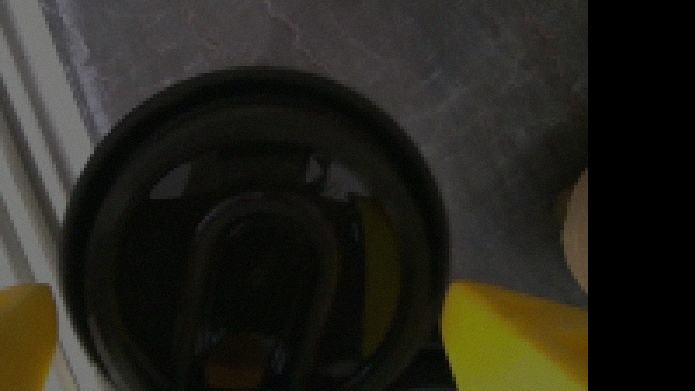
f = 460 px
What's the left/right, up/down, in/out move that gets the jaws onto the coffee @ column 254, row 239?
right by 0.001 m, then up by 0.009 m, then forward by 0.009 m
